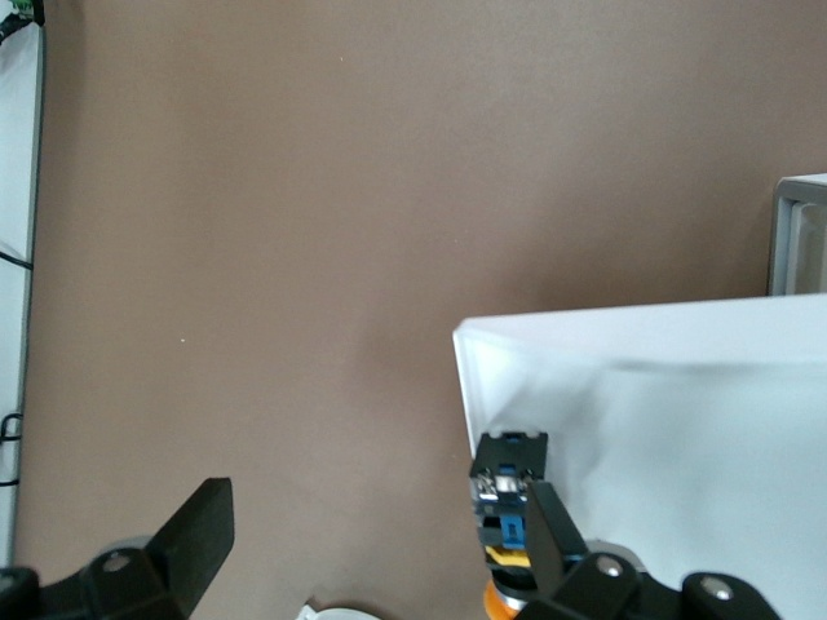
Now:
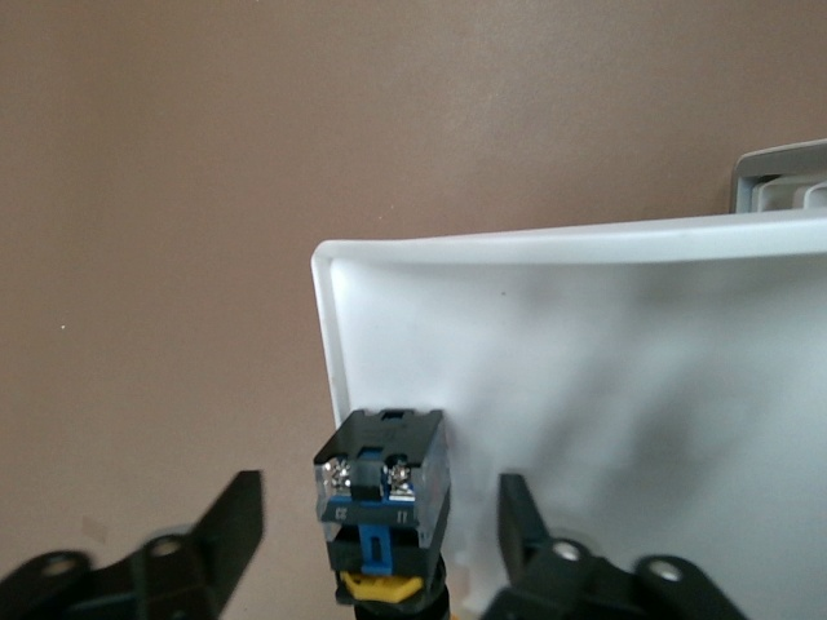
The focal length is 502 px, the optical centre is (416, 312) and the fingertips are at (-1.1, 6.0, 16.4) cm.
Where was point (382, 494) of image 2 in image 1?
[517, 496]
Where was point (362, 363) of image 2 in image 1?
[492, 398]
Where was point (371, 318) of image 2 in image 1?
[497, 371]
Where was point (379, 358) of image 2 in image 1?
[505, 394]
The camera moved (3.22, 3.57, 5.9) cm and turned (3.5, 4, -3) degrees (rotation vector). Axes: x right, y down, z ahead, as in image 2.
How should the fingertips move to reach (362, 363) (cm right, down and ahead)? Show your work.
Same point in image 1: (492, 398)
Lens distortion: small
Without the rotation = (492, 398) rotated by (-3.5, -4, 3) degrees = (452, 432)
Shift in x = 452 − 362 = 90 px
Pixels from centre = 452 − 416 = 36 px
Depth = (focal length × move right − pixels from centre × move ahead) / shift = (502 × 3.22 − 36 × 5.9) / 90 = (1616.44 − 212.4) / 90 = 1404.04 / 90 = 15.6 cm
Right of the camera = (x − centre x) × depth / focal length = (362 − 416) × 15.6 / 502 = -1.7 cm
Down from the camera = (y − centre y) × depth / focal length = (363 − 312) × 15.6 / 502 = 1.6 cm
From the fingertips = (right, down, depth) − fingertips = (-1.7, 1.6, 15.6) − (-1.1, 6.0, 16.4) = (-0.6, -4.4, -0.8) cm
Between the fingers? no
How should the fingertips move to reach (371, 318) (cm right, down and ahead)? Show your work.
Same point in image 1: (497, 371)
Lens distortion: small
Without the rotation = (497, 371) rotated by (-3.5, -4, 3) degrees = (458, 405)
Shift in x = 458 − 371 = 87 px
Pixels from centre = 458 − 416 = 42 px
Depth = (focal length × move right − pixels from centre × move ahead) / shift = (502 × 3.22 − 42 × 5.9) / 87 = (1616.44 − 247.8) / 87 = 1368.64 / 87 = 15.7 cm
Right of the camera = (x − centre x) × depth / focal length = (371 − 416) × 15.7 / 502 = -1.4 cm
Down from the camera = (y − centre y) × depth / focal length = (318 − 312) × 15.7 / 502 = 0.2 cm
From the fingertips = (right, down, depth) − fingertips = (-1.4, 0.2, 15.7) − (-1.1, 6.0, 16.4) = (-0.3, -5.8, -0.7) cm
Between the fingers? no
